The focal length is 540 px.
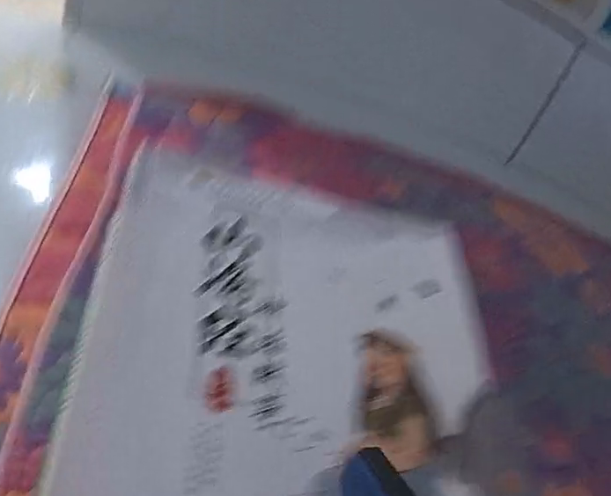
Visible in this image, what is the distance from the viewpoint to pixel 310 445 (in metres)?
0.19

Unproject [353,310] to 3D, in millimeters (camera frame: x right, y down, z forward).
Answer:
(22, 27, 239)

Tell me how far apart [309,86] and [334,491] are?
0.43 metres

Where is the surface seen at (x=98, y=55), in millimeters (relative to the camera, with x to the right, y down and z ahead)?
(-178, -180, 446)

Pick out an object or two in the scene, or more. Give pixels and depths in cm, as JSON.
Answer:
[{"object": "white picture book", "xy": [242, 386], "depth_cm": 19.2}, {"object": "flowered rug", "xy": [594, 334], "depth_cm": 42.5}, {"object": "white bookcase", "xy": [389, 12], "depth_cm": 48.5}]

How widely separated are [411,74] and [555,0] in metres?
0.18

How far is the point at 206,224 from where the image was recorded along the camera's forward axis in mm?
238

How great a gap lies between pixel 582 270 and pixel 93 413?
47.6 cm

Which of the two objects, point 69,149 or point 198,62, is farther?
point 198,62

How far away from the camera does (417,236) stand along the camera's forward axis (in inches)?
11.47

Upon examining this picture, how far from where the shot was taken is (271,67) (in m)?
0.53

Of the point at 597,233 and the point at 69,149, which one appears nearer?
the point at 69,149

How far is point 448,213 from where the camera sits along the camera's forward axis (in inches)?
17.44

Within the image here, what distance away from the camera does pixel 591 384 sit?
14.97 inches

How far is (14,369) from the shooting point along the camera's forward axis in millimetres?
224

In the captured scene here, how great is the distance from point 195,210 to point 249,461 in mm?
116

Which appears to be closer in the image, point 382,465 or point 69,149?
point 382,465

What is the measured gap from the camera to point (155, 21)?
48.7 centimetres
